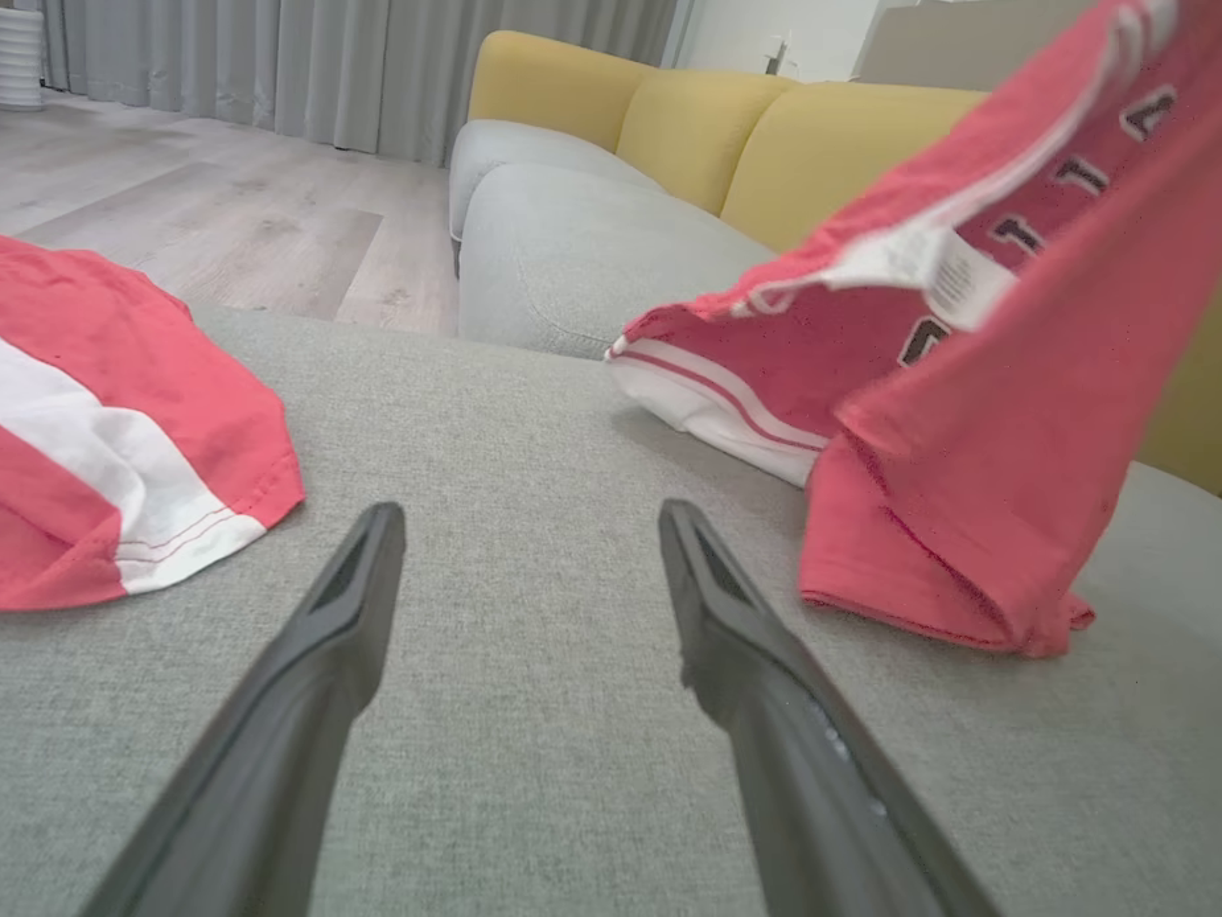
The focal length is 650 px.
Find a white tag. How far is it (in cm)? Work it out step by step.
Position in the image: (970, 280)
Edge pixels: (939, 316), (982, 254)
Span in pixels = sqrt((982 - 939)^2 + (316 - 254)^2) = 75 px
True span ≈ 2.6 cm
Depth = focal length * true span / span in pixels = 650 * 2.6 / 75 = 22.5 cm
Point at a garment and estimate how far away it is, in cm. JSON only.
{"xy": [7, 370], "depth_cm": 21.9}
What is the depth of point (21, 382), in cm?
21.8
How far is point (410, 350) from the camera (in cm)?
38.6
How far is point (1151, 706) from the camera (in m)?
0.240
